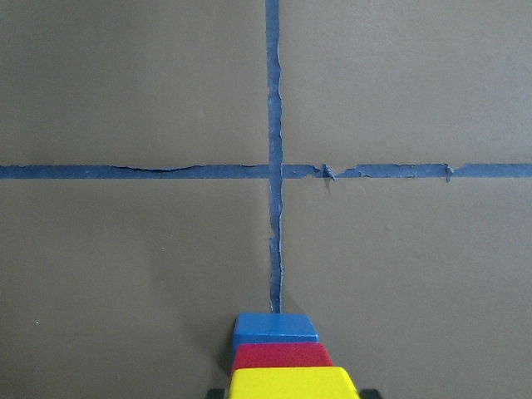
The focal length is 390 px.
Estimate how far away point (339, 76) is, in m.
0.284
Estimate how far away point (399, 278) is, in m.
0.276
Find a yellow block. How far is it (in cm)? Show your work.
Position in the image: (274, 382)
Opposite edges: (231, 382), (352, 382)
Span in the image = 352 − 231 = 121 px
Real span ≈ 5.0 cm
Distance from the camera = focal length × real span / span in the image = 390 × 5.0 / 121 = 16.1 cm
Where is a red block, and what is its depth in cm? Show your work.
Position in the image: (294, 353)
Opposite edges: (235, 357), (328, 353)
Span in the image = √((328 − 235)² + (357 − 353)²) = 93 px
Real span ≈ 4.7 cm
Distance from the camera = focal length × real span / span in the image = 390 × 4.7 / 93 = 19.7 cm
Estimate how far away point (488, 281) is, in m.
0.277
